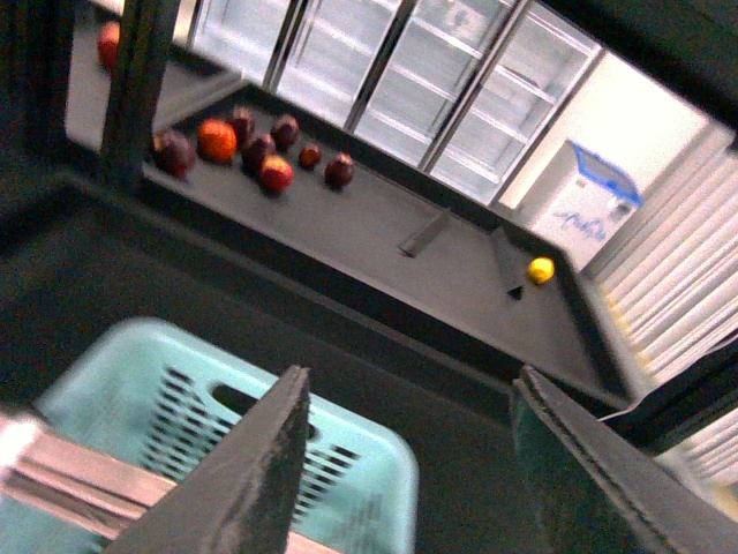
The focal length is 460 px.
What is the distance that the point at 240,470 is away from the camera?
0.214 feet

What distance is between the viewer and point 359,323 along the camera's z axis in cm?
75.7

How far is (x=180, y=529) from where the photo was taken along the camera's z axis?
5.5cm

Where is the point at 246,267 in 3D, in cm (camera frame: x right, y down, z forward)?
(-19.4, -2.6, 72.9)

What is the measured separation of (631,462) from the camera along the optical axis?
0.068 metres

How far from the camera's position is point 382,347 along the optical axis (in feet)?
2.524

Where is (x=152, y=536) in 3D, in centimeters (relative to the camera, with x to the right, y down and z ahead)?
(-2.6, 3.0, 5.4)

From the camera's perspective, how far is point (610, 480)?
0.212 ft

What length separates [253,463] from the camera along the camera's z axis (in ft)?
0.218

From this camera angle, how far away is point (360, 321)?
29.94 inches

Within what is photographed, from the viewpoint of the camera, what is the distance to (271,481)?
0.069 meters
